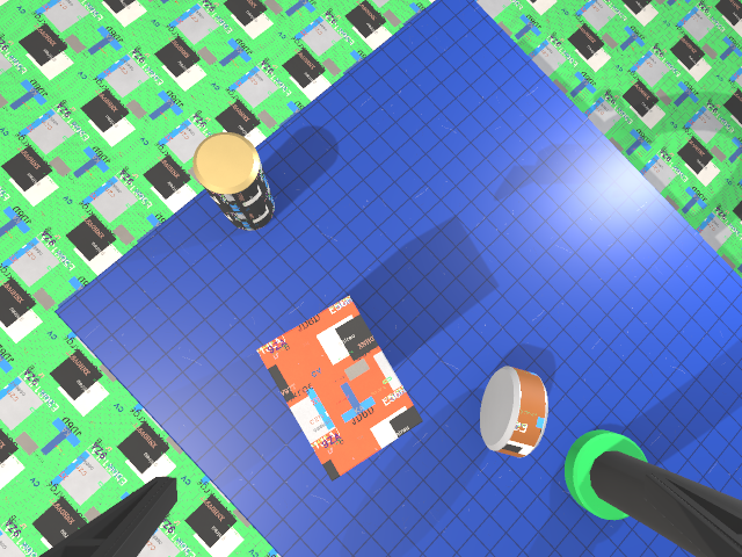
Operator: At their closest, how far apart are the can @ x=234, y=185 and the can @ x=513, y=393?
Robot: 292 mm.
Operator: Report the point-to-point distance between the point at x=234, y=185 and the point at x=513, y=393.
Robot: 313 mm.
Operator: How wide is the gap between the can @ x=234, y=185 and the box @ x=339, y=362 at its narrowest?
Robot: 122 mm.
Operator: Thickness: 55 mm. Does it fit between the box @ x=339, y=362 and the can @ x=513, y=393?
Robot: Yes.
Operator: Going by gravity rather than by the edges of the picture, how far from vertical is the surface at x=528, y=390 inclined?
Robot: 56 deg.
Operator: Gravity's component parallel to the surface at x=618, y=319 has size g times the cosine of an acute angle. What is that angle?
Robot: 90 deg.
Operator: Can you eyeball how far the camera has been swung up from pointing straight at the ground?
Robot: 10 deg.
